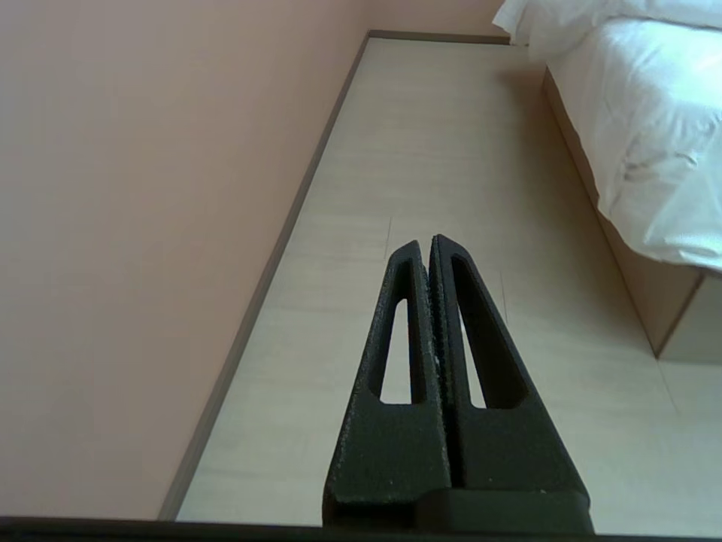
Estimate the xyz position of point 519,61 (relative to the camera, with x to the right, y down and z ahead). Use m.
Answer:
(0.781, -1.033, 2.373)

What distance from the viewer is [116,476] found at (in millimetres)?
592

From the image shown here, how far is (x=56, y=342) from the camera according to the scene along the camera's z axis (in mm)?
472

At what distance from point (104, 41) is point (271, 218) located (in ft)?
2.146

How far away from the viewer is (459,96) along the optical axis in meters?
2.042

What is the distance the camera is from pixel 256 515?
2.486 ft

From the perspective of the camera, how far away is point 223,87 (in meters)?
0.826

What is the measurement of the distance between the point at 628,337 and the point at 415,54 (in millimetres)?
1909

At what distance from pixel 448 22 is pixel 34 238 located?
2.663 meters

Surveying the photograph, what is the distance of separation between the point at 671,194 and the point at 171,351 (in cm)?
77.9

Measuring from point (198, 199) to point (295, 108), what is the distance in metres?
0.607

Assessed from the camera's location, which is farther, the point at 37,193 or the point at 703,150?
the point at 703,150

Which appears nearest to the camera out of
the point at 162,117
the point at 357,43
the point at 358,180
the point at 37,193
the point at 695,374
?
the point at 37,193

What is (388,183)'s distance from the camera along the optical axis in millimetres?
1506

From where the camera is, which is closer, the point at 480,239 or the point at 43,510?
the point at 43,510

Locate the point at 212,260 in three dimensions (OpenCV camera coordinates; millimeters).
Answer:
(-248, -18, 829)

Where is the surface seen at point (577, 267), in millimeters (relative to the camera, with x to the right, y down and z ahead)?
(548, -8, 1204)

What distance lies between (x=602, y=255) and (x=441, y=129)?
813 millimetres

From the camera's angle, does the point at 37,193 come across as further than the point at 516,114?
No

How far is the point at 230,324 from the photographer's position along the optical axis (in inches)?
36.95

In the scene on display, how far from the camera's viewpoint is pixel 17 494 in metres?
0.438

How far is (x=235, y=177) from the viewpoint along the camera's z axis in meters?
0.901

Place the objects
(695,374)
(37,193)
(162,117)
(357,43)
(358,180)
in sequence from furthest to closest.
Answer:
(357,43)
(358,180)
(695,374)
(162,117)
(37,193)
